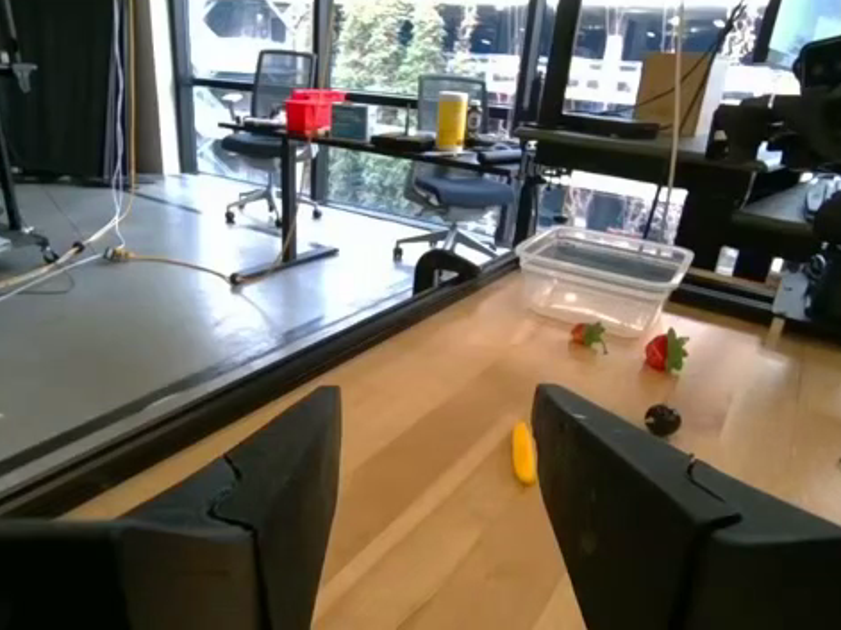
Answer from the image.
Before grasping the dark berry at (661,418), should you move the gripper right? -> yep
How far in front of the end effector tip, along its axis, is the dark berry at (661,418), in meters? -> 0.294 meters
